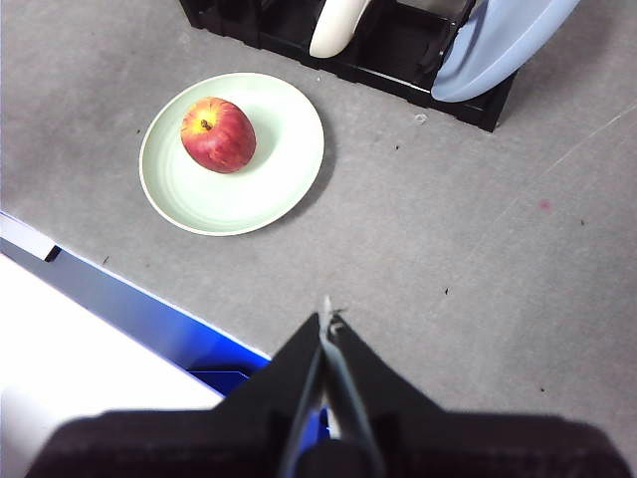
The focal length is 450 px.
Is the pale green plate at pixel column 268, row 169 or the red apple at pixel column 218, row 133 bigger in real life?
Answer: the pale green plate
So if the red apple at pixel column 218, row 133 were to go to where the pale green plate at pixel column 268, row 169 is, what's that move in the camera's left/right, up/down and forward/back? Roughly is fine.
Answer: 2 inches to the right; 1 inch down; 2 inches forward
